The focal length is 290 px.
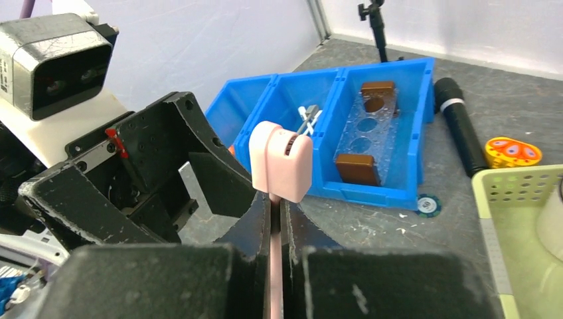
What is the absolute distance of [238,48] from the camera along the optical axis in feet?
2.555

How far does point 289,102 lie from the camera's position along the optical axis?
654 mm

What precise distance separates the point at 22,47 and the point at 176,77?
2.100 ft

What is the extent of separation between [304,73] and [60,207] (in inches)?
20.83

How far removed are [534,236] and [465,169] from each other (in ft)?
0.393

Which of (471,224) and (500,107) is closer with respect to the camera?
(471,224)

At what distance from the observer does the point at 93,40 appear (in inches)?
5.47

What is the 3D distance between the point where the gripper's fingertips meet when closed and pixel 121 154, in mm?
99

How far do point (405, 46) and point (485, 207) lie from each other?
19.71 inches

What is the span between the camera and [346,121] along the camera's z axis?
51.5 cm

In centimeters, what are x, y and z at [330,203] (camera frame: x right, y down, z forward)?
(8.9, 7.6, 50.8)

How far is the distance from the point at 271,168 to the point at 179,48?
693mm

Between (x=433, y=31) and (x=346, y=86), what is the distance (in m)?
0.280

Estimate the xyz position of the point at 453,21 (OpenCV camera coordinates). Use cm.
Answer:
(35.2, -28.1, 57.6)

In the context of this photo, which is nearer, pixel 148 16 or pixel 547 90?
pixel 547 90

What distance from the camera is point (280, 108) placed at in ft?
2.070

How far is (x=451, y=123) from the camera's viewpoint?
475mm

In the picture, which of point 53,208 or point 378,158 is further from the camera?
point 378,158

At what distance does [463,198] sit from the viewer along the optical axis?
0.421 metres

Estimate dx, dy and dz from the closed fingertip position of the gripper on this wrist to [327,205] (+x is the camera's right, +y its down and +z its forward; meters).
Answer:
(0.086, 0.062, 0.359)

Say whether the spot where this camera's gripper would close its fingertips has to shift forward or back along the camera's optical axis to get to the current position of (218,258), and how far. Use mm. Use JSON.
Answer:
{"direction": "back", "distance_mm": 117}

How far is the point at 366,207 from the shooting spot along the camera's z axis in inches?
18.65

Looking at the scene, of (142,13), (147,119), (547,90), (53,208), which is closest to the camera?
(53,208)

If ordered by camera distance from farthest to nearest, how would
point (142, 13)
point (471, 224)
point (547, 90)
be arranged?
point (142, 13) → point (547, 90) → point (471, 224)

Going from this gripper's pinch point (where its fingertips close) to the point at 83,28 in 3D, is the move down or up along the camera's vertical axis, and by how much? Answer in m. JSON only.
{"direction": "up", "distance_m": 0.081}

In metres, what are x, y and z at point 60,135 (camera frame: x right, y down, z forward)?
(-0.121, -0.014, 0.157)

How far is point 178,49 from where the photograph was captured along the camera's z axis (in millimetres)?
694
